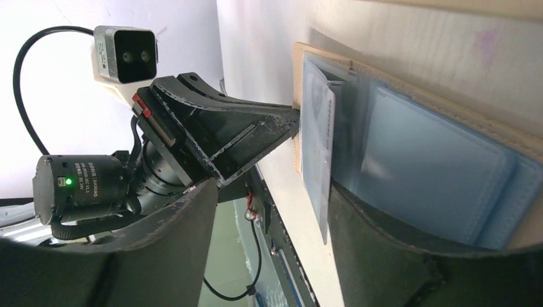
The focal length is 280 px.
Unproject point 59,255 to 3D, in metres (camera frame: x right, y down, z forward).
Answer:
(-0.032, 0.015, 0.040)

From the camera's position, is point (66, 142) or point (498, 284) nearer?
point (498, 284)

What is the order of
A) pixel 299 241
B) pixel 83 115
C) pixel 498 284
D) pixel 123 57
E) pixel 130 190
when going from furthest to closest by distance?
pixel 83 115, pixel 299 241, pixel 130 190, pixel 123 57, pixel 498 284

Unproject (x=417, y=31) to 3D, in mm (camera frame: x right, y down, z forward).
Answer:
(51, -44, 98)

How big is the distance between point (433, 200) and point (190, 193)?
0.098m

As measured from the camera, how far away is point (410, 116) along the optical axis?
109 millimetres

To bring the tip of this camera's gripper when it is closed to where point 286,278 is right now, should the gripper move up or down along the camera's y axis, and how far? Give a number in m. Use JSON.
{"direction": "down", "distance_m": 0.152}

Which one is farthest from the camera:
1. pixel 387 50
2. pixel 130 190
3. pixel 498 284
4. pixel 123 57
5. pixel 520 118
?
pixel 130 190

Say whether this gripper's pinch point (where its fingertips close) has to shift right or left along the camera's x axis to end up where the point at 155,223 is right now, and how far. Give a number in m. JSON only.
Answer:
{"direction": "left", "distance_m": 0.036}

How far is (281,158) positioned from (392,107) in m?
0.188

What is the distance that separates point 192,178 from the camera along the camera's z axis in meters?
0.215

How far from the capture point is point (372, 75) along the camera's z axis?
0.414 feet

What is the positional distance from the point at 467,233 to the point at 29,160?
0.828 metres

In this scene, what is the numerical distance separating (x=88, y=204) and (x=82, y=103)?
491 millimetres

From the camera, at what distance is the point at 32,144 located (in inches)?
24.23

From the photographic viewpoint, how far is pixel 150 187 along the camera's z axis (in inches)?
10.07

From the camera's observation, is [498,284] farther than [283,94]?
No

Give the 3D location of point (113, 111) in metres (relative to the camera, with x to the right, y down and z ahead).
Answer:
(-0.371, -0.097, 0.634)

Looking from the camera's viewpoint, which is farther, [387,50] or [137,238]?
[387,50]

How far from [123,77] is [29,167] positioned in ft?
2.026

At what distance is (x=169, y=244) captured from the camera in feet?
0.266

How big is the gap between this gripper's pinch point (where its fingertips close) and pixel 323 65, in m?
0.075

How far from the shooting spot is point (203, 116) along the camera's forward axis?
0.219 m

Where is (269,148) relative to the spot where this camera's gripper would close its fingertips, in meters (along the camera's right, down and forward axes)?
(-0.002, -0.021, 0.068)

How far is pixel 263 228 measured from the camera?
444 mm

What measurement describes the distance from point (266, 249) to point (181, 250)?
413mm

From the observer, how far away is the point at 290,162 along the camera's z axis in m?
0.271
